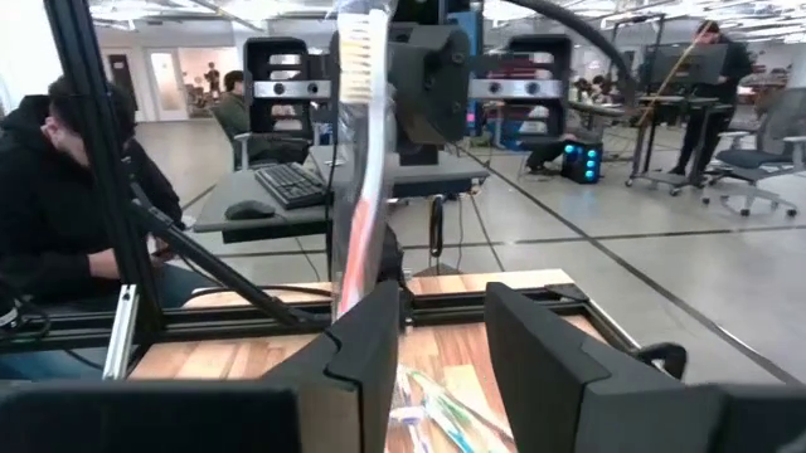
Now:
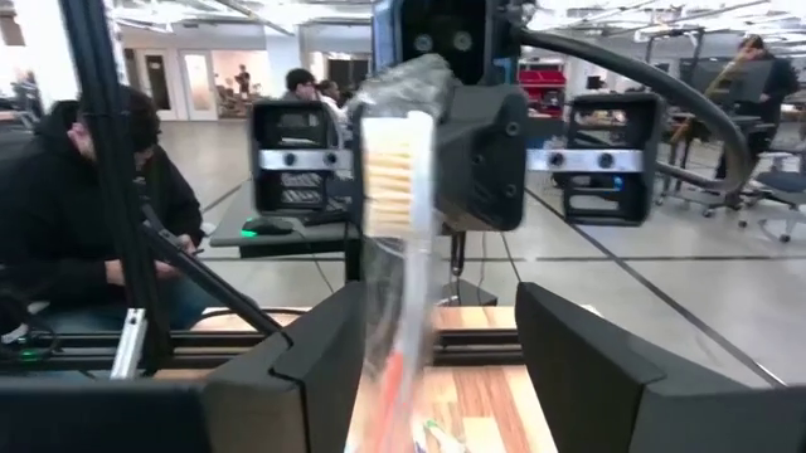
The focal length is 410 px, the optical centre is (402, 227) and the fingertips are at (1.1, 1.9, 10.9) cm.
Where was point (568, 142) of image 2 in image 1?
[505, 76]
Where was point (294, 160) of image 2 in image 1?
[282, 89]
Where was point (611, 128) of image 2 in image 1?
[540, 67]
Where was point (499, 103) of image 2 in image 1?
[446, 35]
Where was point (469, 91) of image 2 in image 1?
[423, 28]
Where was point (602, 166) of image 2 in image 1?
[530, 93]
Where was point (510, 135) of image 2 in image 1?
[456, 62]
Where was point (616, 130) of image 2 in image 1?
[544, 68]
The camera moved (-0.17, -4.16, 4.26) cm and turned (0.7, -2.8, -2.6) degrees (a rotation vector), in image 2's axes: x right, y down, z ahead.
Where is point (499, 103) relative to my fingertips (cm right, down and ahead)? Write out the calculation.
In image 1: (446, 35)
Lens distortion: small
Without the rotation = (446, 35) rotated by (-0.7, 2.8, 2.6) degrees = (475, 42)
Parallax in y = 42 - 103 = -61 px
Pixels from centre = 42 - 227 = -185 px
Depth = (focal length * move down - pixels from centre * move ahead) / parallax = (410 * (-4.16) - (-185) * 4.26) / (-61) = (-1705.6 - (-788.1)) / (-61) = -917.5 / (-61) = 15.0 cm
Right of the camera = (x - centre x) * depth / focal length = (499 - 402) * 15.0 / 410 = 3.5 cm
Down from the camera = (y - centre y) * depth / focal length = (103 - 227) * 15.0 / 410 = -4.5 cm
Offset = (right, down, depth) - fingertips = (3.5, -4.5, 15.0) - (1.1, 1.9, 10.9) = (2.4, -6.4, 4.1) cm
Between the fingers? no
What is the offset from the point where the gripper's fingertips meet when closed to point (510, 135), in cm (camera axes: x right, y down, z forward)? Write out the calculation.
In image 1: (456, 62)
Lens distortion: small
Without the rotation = (456, 62) rotated by (-0.7, 2.8, 2.6) degrees = (484, 70)
Parallax in y = 70 - 135 = -65 px
Pixels from centre = 70 - 227 = -157 px
Depth = (focal length * move down - pixels from centre * move ahead) / parallax = (410 * (-4.16) - (-157) * 4.26) / (-65) = (-1705.6 - (-668.82)) / (-65) = -1036.78 / (-65) = 16.0 cm
Right of the camera = (x - centre x) * depth / focal length = (510 - 402) * 16.0 / 410 = 4.2 cm
Down from the camera = (y - centre y) * depth / focal length = (135 - 227) * 16.0 / 410 = -3.6 cm
Offset = (right, down, depth) - fingertips = (4.2, -3.6, 16.0) - (1.1, 1.9, 10.9) = (3.1, -5.5, 5.1) cm
Between the fingers? no
